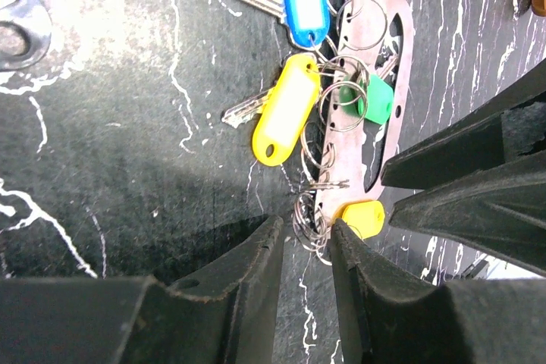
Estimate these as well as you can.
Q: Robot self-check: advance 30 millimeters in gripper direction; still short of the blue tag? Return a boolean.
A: true
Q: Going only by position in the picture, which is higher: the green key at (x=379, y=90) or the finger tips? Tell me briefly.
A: The green key at (x=379, y=90) is higher in the picture.
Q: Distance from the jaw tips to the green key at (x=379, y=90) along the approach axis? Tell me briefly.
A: 74 millimeters forward.
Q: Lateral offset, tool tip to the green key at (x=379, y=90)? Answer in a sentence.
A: It comes to 41 millimeters right.
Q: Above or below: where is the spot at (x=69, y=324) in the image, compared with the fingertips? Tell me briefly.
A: The spot at (x=69, y=324) appears below the fingertips in the image.
